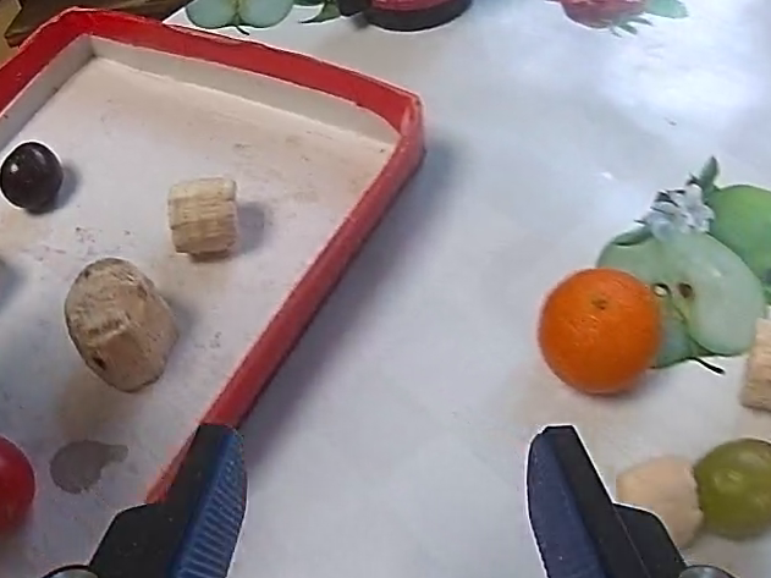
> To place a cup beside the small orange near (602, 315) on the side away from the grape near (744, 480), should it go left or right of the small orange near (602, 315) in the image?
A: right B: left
B: left
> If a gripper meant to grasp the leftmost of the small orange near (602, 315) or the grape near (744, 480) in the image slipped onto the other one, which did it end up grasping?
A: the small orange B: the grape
B: the grape
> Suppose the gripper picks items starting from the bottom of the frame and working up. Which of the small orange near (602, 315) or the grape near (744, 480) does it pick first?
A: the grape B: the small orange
A: the grape
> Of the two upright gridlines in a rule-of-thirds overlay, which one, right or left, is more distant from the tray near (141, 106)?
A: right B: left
A: right
